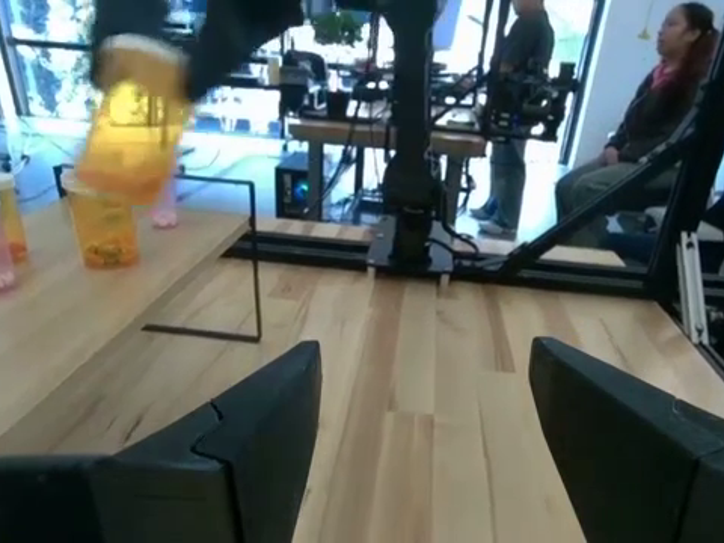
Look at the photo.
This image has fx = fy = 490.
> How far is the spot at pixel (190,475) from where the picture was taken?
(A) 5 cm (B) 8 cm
A
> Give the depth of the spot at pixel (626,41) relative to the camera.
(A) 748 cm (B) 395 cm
B
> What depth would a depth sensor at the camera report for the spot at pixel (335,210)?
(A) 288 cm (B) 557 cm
A
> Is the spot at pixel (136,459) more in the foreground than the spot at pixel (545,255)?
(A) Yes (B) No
A
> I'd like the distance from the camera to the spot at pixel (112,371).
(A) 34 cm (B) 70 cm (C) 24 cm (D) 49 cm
D
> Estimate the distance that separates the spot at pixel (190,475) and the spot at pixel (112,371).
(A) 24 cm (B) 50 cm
B
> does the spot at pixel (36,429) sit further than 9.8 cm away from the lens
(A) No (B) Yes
B
